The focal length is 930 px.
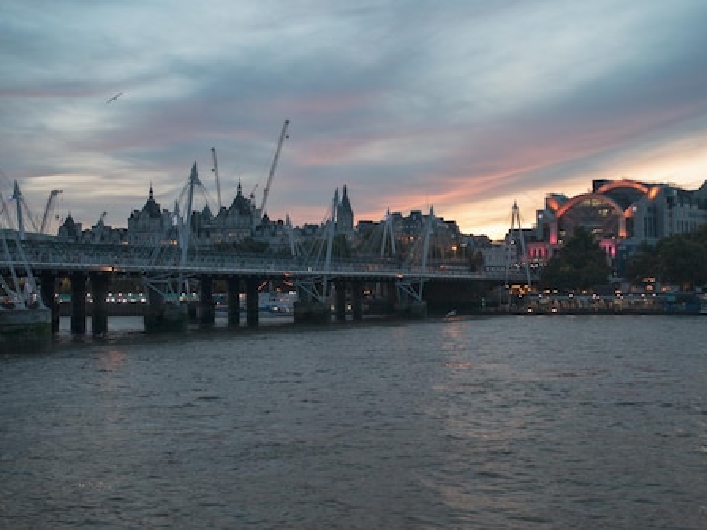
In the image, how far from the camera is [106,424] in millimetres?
30874

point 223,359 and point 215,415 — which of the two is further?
point 223,359

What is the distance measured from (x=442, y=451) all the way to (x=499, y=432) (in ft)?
11.9

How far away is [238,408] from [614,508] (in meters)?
18.6

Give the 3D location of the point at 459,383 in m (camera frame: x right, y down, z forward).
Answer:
(4.91, 5.49, 42.74)

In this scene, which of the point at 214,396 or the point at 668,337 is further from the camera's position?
the point at 668,337

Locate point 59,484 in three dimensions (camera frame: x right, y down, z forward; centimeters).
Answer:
(-676, 506, 2169)

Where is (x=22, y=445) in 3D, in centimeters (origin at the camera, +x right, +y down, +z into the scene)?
(-943, 516, 2700)

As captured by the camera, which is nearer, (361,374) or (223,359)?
(361,374)

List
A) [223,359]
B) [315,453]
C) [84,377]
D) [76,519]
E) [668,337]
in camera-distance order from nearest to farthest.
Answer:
[76,519]
[315,453]
[84,377]
[223,359]
[668,337]

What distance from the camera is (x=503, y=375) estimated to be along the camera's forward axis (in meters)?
46.1

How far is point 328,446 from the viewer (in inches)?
1018

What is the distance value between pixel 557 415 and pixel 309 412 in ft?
28.6

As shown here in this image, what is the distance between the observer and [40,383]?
43624 millimetres

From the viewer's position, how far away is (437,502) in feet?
63.5

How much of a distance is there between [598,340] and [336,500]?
5796 cm

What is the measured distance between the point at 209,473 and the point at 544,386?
71.4 ft

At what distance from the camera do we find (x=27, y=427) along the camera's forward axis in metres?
30.2

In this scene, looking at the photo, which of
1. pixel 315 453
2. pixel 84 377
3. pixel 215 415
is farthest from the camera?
pixel 84 377

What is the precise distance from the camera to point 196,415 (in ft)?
108

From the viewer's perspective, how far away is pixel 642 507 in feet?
61.0

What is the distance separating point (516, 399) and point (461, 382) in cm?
732

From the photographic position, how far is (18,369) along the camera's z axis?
50767 millimetres
